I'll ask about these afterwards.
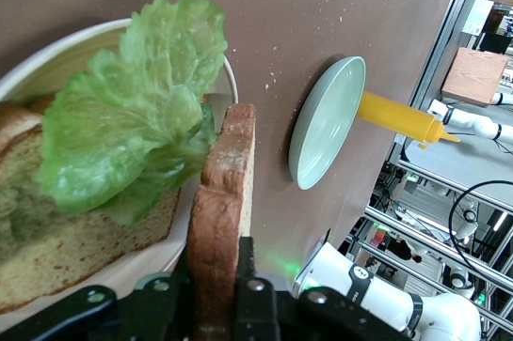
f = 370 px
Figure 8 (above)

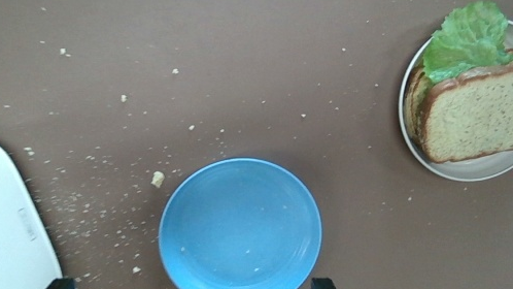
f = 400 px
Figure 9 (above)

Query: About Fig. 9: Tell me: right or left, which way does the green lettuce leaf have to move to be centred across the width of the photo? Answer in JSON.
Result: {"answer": "left"}
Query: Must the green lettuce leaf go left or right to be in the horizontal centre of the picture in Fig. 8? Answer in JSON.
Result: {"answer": "right"}
